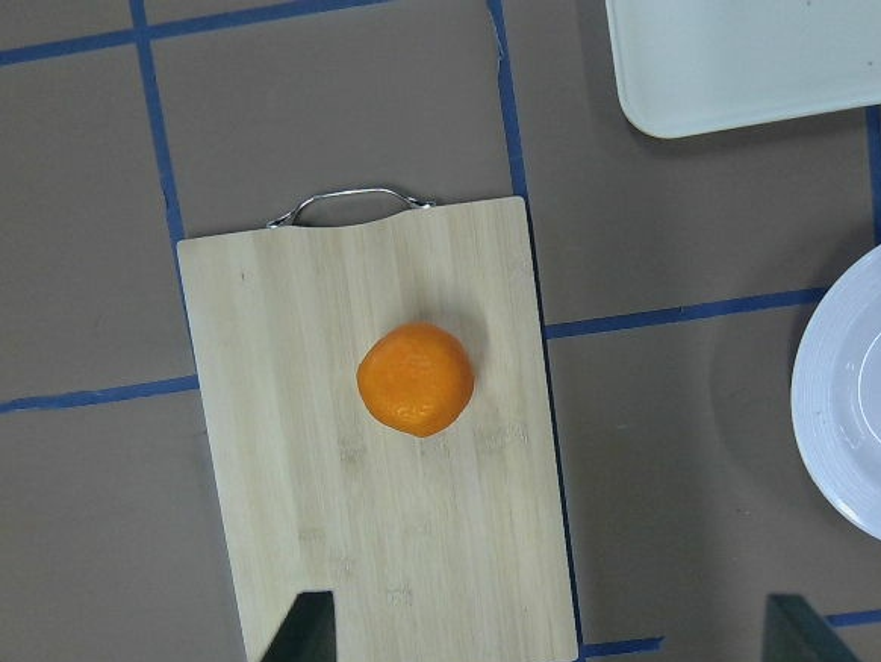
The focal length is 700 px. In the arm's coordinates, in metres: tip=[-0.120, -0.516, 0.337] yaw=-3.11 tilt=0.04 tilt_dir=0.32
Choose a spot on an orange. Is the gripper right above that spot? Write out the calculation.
Orange: at (414, 379)
Where the gripper would land: (526, 392)
Gap right in the image ≈ -0.069 m
Gap up in the image ≈ 0.017 m
Image right, in the arm's axes = (cos(yaw), sin(yaw)) = (cos(-3.11), sin(-3.11)) = (-1.000, -0.032)
Image up, in the arm's axes = (-sin(yaw), cos(yaw)) = (0.032, -1.000)
Move = gap right × image right + gap up × image up = -0.069 × (-1.000, -0.032) + 0.017 × (0.032, -1.000) = (0.070, -0.015) m
New position = tip + move = (-0.120, -0.516) + (0.070, -0.015) = (-0.050, -0.531) m
Distance to move = √(0.070² + (-0.015)²) = 0.072 m
Lined up (within 0.02 m)? 0.072 ≥ 0.02, so no
